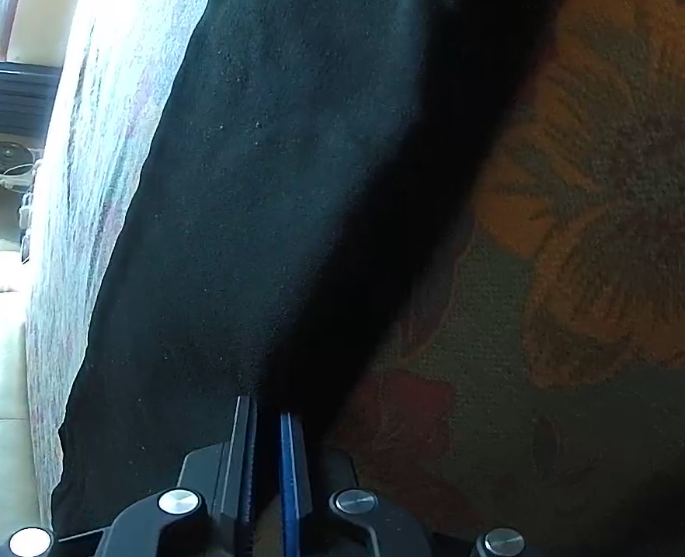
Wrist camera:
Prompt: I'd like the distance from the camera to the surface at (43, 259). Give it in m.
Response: Somewhere near 1.004 m.

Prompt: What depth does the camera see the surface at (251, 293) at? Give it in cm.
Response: The camera is 14.3 cm from the surface at (251, 293).

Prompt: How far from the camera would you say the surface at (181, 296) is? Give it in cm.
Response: 18.2 cm, roughly.

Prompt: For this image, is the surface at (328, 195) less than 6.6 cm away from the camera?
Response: no

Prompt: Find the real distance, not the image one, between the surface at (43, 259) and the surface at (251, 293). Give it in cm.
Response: Around 110.9 cm.

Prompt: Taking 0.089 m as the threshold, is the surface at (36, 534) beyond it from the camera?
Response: no

